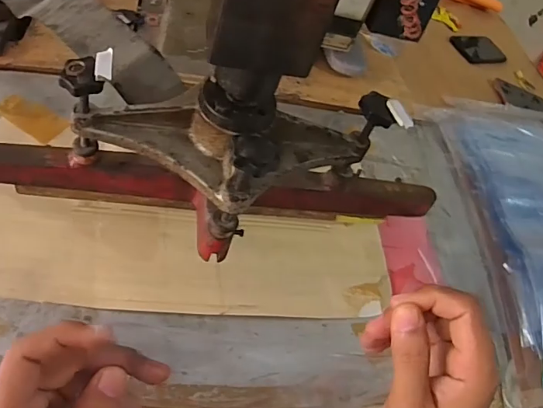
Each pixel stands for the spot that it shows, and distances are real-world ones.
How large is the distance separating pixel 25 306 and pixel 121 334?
9.2 centimetres

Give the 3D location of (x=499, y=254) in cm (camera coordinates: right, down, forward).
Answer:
(30.7, 7.1, 58.5)

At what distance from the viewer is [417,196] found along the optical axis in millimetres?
503

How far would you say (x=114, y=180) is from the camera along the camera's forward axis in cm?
40.7

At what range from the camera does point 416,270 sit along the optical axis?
1.771ft

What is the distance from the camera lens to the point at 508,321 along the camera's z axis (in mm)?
541

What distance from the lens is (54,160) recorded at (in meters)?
0.383

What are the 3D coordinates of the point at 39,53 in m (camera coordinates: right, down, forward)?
(-0.308, -0.201, 0.564)

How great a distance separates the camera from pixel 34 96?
51.7 cm

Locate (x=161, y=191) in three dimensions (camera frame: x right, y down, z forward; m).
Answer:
(-0.099, -0.011, 0.423)

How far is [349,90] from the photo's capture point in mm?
696

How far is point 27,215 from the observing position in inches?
16.92

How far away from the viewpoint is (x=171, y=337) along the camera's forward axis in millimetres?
414

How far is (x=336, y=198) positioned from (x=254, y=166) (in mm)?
180
